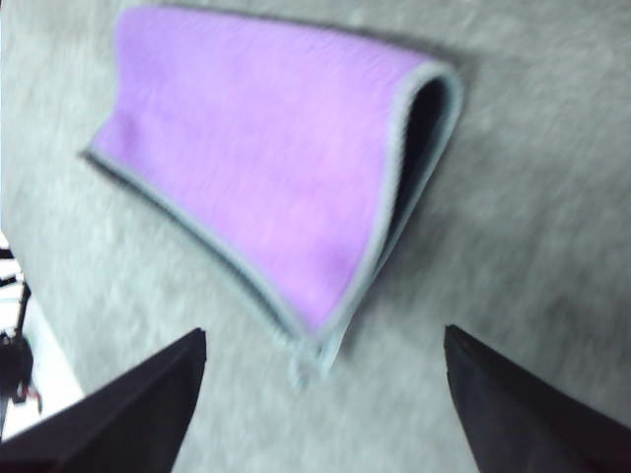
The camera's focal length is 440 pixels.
Hey, which is nearer the camera, the point at x=274, y=328 or the point at x=29, y=259? -> point at x=274, y=328
Of the point at x=539, y=323 and the point at x=505, y=416, which lies nearer to the camera? -> point at x=505, y=416
Figure out the depth difference between the point at x=8, y=368 and the closer point at x=438, y=266
In millimetres, please. No need to be exact. Just the number. -> 292
Give me the range from the camera to the point at x=311, y=72. In millimetres, please. No need to be exact. Just the number. -> 171
Give me the direct distance from the point at x=274, y=328 to the point at x=539, y=323. In millimetres, please. No need to be exact. Just the number. -> 96
